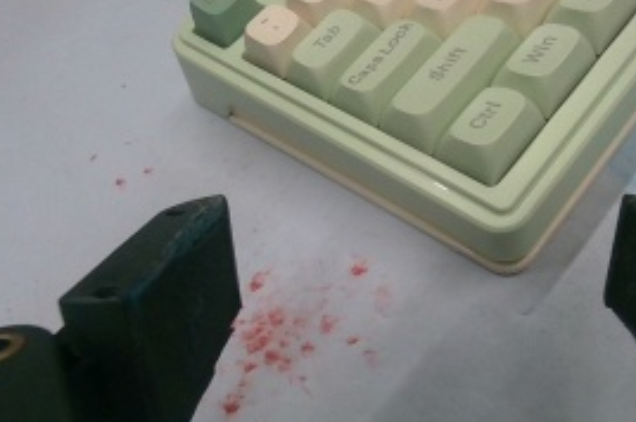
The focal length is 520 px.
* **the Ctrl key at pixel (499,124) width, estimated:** 2.3 centimeters
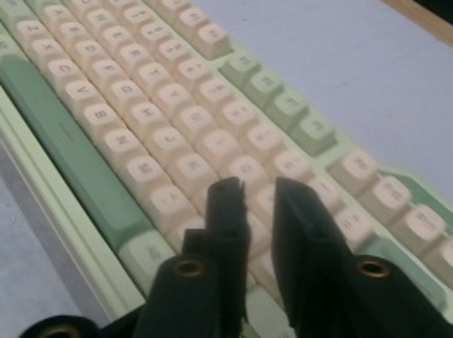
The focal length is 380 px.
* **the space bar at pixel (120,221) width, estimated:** 1.6 centimeters
